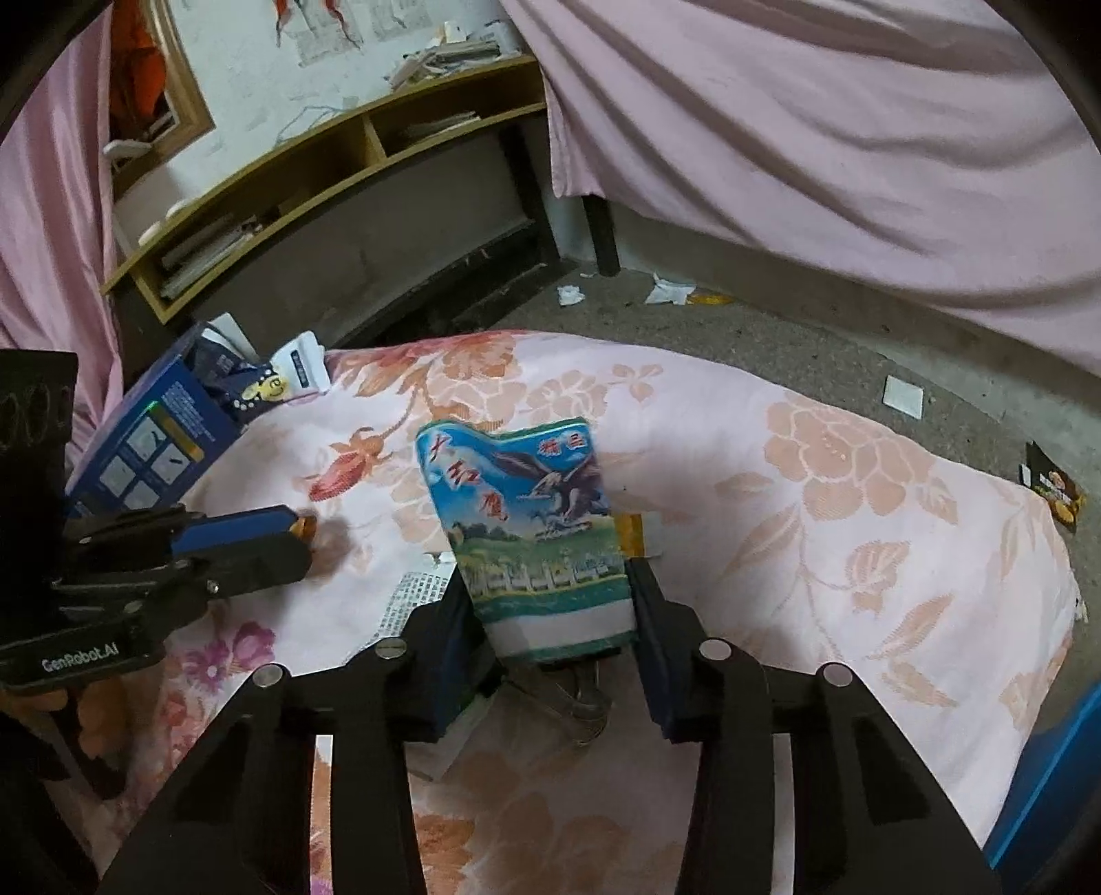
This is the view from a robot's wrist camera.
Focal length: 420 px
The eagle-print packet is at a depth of 10 cm.
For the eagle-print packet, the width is 4 cm.
